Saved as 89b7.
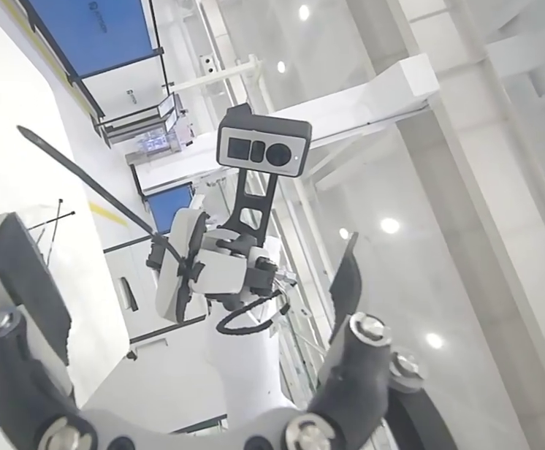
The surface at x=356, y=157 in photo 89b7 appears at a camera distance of 5.70 m.
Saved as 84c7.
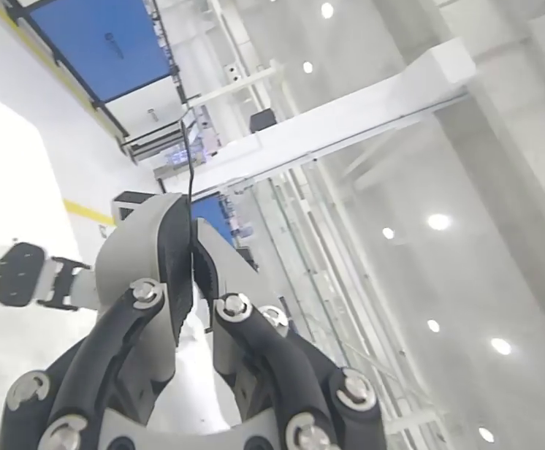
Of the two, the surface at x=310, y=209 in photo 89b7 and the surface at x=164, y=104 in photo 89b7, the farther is the surface at x=310, y=209 in photo 89b7.
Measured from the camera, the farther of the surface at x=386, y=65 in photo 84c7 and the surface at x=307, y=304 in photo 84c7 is the surface at x=307, y=304 in photo 84c7.
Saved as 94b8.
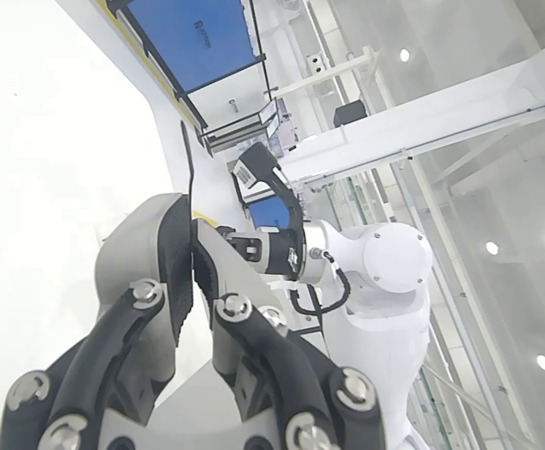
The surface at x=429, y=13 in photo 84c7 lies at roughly 4.26 m from the camera.
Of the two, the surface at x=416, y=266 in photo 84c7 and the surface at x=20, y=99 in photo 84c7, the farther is the surface at x=416, y=266 in photo 84c7.
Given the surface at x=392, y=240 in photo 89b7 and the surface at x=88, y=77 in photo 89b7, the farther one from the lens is the surface at x=392, y=240 in photo 89b7.
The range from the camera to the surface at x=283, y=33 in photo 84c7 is 5.97 m.
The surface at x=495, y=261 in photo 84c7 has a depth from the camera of 4.61 m.
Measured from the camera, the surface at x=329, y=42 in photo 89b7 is 5.15 m away.
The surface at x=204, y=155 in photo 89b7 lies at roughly 4.34 m from the camera.
